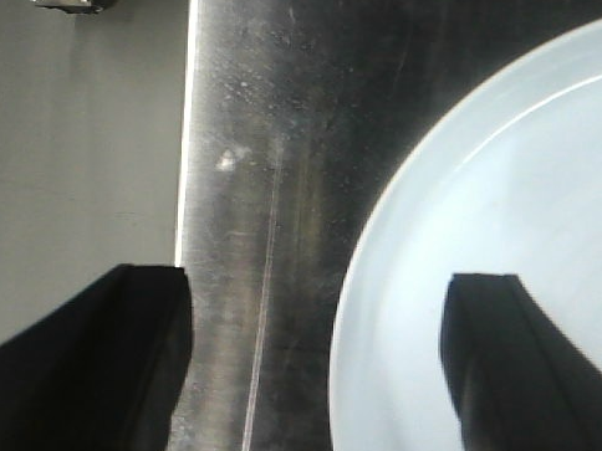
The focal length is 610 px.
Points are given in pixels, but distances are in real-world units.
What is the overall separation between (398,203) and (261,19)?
0.064 m

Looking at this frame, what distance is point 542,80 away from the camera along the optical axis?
155mm

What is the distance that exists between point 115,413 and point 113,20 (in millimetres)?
1101

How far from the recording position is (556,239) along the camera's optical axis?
166mm

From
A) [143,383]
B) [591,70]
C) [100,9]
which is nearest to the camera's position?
[143,383]

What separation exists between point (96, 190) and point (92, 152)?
69 mm

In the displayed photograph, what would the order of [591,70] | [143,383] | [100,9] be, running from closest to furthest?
1. [143,383]
2. [591,70]
3. [100,9]

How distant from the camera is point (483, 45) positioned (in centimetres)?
16.4

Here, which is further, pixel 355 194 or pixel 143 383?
pixel 355 194

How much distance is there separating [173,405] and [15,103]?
1140 mm

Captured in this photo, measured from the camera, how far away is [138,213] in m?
1.077

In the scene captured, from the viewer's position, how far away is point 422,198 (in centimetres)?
16.2

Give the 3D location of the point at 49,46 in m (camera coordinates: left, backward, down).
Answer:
(0.452, -1.085, -0.322)

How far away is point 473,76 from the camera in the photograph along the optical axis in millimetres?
165

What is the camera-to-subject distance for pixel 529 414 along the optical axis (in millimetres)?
78

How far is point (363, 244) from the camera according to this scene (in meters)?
0.152

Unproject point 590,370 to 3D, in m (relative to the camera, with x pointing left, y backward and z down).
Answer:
(-0.039, -0.085, 0.019)

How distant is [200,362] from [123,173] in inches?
37.23

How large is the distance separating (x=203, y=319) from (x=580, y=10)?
0.442ft

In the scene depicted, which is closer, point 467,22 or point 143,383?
point 143,383

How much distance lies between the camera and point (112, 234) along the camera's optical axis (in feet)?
3.569

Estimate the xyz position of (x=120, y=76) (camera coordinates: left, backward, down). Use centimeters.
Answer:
(31.9, -106.7, -26.3)

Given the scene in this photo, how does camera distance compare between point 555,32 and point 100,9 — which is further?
point 100,9
